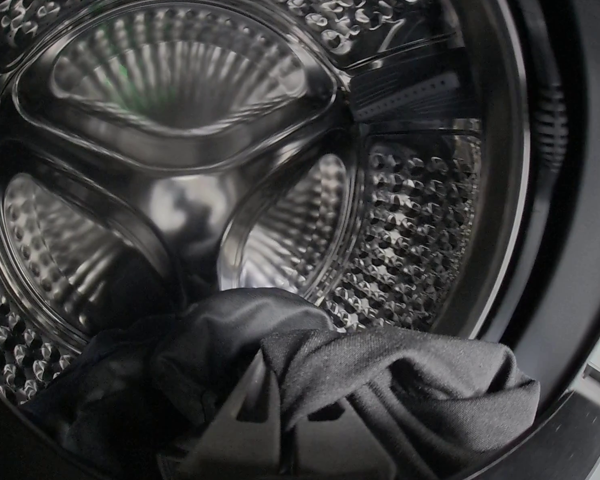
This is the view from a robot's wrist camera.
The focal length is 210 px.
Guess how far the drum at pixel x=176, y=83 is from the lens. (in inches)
That's 6.1 inches.
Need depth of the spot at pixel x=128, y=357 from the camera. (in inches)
Maybe 4.9 inches.
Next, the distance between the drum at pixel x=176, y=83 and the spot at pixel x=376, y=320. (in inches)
Just about 14.8 inches.
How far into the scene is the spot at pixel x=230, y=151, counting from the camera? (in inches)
The spot at pixel x=230, y=151 sits about 7.7 inches away.
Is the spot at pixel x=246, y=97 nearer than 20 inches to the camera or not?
yes
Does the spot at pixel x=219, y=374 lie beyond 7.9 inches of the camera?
no
